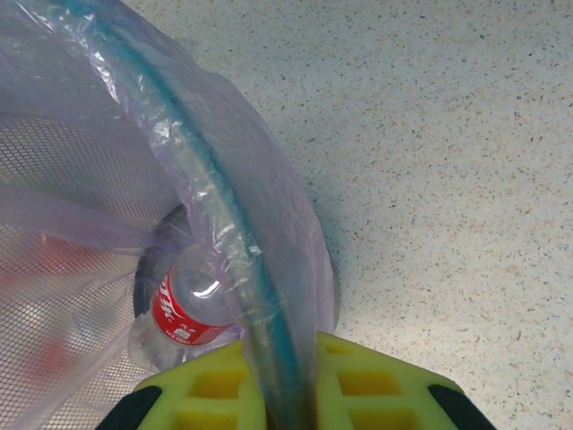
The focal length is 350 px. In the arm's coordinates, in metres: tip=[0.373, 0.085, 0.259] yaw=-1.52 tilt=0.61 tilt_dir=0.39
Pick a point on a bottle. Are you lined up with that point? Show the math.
Bottle: pixel (183, 309)
Where the gripper would land if lowered vertically: (351, 284)
Offset right in the image: about -0.095 m
Offset up in the image: about -0.007 m
Image right, in the arm's axes = (cos(yaw), sin(yaw)) = (cos(-1.52), sin(-1.52)) = (0.051, -0.999)
Image up, in the arm's axes = (-sin(yaw), cos(yaw)) = (0.999, 0.051)
Move = offset right * image right + offset up * image up = -0.095 * (0.051, -0.999) + (-0.007) * (0.999, 0.051) = (-0.012, 0.095) m
Target = tip + move = (0.373, 0.085) + (-0.012, 0.095) = (0.361, 0.180) m
Distance to move = sqrt((-0.012)^2 + 0.095^2) = 0.096 m
Lined up (within 0.02 m)? 0.096 >= 0.02, so no
